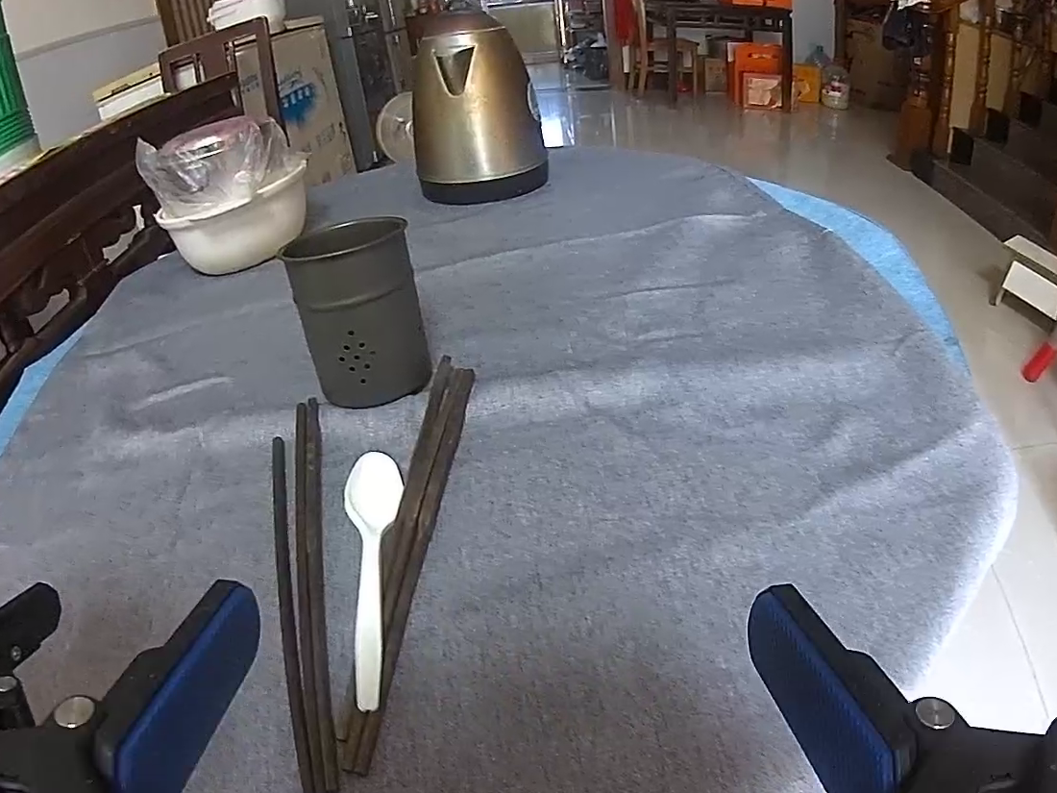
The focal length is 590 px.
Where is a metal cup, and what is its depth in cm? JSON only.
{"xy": [356, 322], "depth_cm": 33.0}
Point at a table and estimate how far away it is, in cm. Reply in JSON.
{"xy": [731, 408], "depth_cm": 32.9}
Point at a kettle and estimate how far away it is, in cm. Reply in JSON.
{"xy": [479, 106], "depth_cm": 56.6}
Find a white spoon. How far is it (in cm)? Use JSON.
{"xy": [371, 562], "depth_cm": 26.7}
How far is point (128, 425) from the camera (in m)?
0.392
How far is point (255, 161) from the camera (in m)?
0.526
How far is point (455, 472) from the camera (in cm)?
31.9
